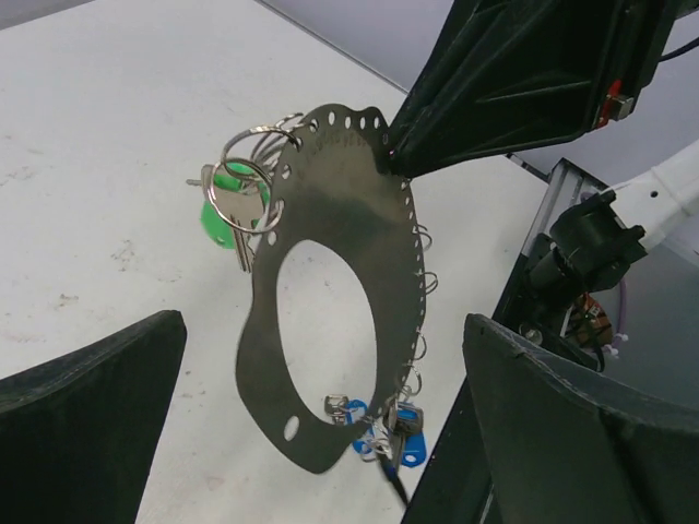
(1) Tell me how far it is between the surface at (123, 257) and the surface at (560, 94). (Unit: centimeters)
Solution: Best guess: 40.9 cm.
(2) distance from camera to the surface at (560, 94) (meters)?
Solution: About 0.188 m.
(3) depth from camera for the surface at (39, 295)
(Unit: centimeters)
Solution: About 40.8 cm.
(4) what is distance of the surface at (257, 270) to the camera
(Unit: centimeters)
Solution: Roughly 13.8 cm.
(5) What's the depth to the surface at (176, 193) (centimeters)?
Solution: 51.9 cm.
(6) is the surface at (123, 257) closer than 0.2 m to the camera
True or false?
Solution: false
